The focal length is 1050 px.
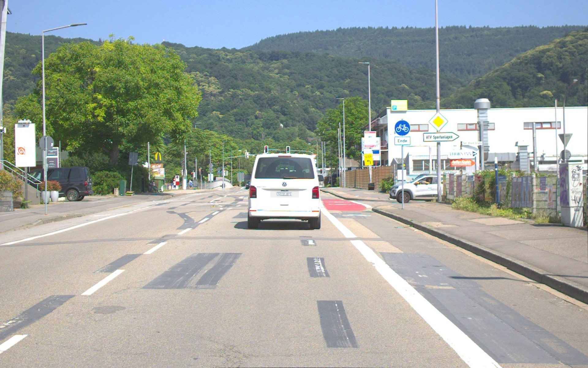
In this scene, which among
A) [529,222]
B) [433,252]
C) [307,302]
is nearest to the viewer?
[307,302]

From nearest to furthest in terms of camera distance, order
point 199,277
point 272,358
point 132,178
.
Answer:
1. point 272,358
2. point 199,277
3. point 132,178

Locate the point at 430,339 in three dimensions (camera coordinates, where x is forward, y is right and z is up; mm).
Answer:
(9851, 1299, -1481)

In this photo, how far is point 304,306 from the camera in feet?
39.8

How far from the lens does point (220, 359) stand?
866 centimetres

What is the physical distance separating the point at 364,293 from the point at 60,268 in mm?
5593

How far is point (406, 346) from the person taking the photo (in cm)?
945

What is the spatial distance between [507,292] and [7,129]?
50.1m

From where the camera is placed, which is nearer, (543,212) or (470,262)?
(470,262)

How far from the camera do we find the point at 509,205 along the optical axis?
31.2 metres

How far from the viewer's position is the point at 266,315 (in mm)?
11419

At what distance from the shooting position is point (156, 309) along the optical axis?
38.6ft

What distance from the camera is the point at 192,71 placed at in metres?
76.6

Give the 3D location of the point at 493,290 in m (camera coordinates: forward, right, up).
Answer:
(13.83, 2.66, -1.45)

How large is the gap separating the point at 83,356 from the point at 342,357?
7.11 feet

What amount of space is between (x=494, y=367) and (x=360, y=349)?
1.35 m

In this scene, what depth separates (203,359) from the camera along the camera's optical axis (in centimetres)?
863

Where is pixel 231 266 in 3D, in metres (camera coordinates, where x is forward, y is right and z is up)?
(16.74, -0.96, -1.36)

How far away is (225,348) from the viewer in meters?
9.20

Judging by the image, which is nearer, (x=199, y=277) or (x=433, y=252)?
(x=199, y=277)

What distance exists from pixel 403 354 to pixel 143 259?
9348 mm

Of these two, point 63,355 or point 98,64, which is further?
point 98,64

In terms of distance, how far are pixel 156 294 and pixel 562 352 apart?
5.68 meters
